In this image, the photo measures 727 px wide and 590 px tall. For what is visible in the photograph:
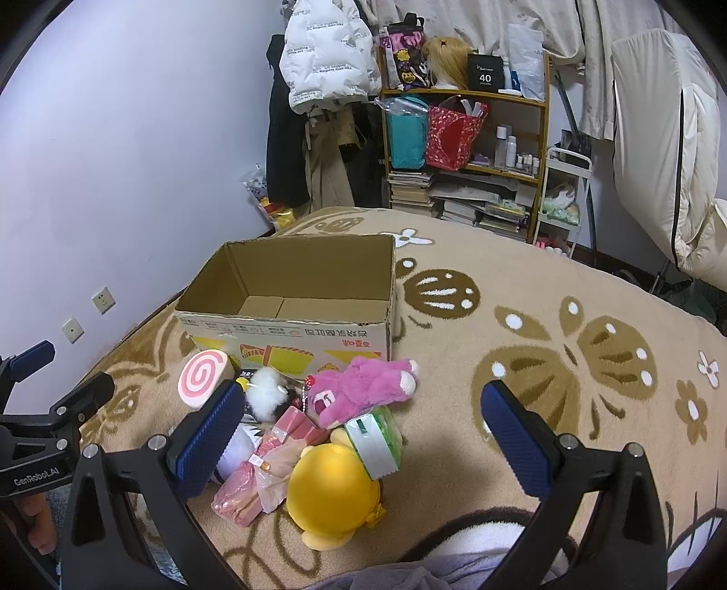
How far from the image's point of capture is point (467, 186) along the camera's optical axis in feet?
3.624

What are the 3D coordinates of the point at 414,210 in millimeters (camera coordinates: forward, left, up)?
(1225, -238, 417)

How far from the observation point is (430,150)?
3.206ft

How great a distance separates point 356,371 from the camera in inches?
9.59

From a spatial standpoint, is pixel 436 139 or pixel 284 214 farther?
pixel 284 214

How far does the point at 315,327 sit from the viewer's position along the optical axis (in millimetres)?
243

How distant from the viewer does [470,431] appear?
252mm

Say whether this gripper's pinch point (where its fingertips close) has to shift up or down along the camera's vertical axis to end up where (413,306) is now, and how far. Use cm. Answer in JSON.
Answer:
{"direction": "up", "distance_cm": 3.0}

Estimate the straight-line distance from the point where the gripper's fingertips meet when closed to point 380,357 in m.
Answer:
0.141

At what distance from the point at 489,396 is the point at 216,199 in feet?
4.444

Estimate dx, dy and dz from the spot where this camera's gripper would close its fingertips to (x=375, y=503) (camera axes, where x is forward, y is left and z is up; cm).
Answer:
(5.6, -1.0, -12.8)

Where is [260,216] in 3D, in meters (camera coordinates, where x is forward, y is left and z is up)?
(1.366, 0.539, 0.449)

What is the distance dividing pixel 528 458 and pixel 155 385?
429 mm

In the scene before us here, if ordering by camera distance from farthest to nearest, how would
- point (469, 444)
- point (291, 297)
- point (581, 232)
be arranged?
1. point (581, 232)
2. point (291, 297)
3. point (469, 444)

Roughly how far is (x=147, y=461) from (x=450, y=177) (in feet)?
4.282

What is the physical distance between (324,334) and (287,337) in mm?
39

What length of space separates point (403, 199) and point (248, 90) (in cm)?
94.9

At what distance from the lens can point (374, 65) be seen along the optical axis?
0.797 metres

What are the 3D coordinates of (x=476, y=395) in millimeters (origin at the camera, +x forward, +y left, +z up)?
(281, -127, -105)

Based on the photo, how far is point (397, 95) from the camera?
940 mm

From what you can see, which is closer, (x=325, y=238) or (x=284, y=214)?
(x=325, y=238)

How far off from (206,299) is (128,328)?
3.385 ft

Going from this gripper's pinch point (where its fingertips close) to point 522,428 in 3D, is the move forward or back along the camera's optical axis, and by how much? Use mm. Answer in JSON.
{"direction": "back", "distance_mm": 59}

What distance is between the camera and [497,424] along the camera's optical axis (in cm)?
8.6

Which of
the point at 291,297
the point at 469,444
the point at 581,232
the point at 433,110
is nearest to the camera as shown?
the point at 469,444

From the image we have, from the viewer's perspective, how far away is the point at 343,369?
0.953ft

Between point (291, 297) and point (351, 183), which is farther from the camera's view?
point (351, 183)
